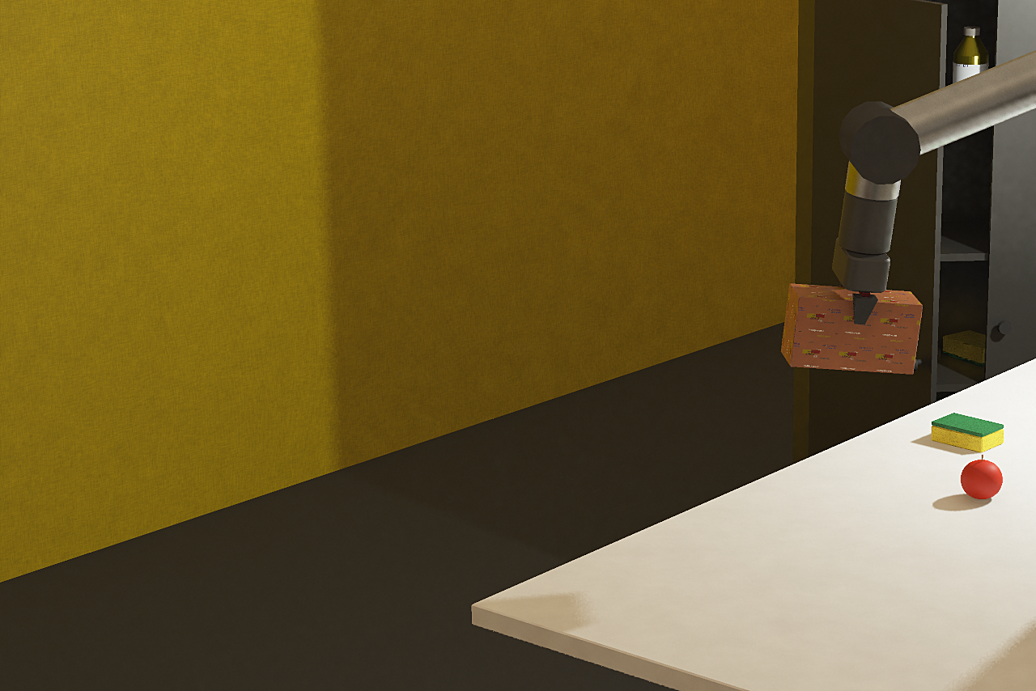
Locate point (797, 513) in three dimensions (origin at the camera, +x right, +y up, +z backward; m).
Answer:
(0.399, -0.240, -3.746)

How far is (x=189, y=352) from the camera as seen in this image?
582.1 centimetres

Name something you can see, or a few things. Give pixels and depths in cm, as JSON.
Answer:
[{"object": "box", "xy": [845, 341], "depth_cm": 357.5}]

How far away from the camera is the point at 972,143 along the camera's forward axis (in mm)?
5144

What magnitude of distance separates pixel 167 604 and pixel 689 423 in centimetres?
162.9

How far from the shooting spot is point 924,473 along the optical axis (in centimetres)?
390.1

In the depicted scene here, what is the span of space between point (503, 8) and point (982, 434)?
2.654 m

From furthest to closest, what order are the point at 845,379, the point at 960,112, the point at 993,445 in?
the point at 845,379
the point at 993,445
the point at 960,112

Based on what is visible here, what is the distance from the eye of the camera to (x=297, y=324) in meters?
6.042

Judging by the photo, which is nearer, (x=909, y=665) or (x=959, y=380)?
(x=909, y=665)

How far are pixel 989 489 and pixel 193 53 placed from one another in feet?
8.207

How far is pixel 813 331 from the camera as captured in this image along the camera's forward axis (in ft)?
11.700

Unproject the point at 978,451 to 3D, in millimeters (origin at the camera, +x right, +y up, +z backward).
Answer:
(700, -162, -3992)

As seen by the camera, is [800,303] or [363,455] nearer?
[800,303]

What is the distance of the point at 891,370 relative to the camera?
11.789ft

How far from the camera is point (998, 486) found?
148.37 inches

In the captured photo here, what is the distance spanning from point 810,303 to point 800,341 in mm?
55

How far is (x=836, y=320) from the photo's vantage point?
3565mm
